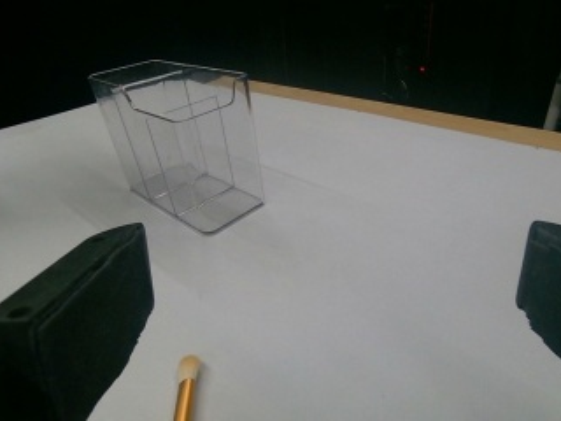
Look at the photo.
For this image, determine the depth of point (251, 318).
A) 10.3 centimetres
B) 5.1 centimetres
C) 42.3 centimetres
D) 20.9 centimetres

D

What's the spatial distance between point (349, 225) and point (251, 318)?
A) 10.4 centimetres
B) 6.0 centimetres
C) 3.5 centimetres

A

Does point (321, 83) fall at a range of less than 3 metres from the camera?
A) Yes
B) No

A

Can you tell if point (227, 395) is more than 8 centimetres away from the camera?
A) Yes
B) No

A

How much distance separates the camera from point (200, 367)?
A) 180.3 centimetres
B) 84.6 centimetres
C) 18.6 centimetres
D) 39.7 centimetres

C

